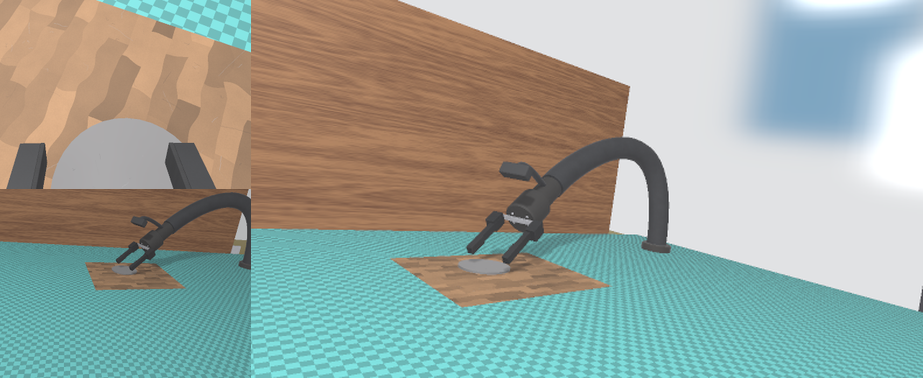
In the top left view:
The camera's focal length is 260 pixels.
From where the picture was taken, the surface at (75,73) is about 19.2 cm away.
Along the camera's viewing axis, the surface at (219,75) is 21.0 cm out.
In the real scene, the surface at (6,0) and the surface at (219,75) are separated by 18.5 cm, point to point.
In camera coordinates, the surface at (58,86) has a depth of 18.6 cm.
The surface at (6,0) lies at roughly 21.0 cm from the camera.
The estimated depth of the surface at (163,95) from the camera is 19.6 cm.
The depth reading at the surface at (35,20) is 20.6 cm.
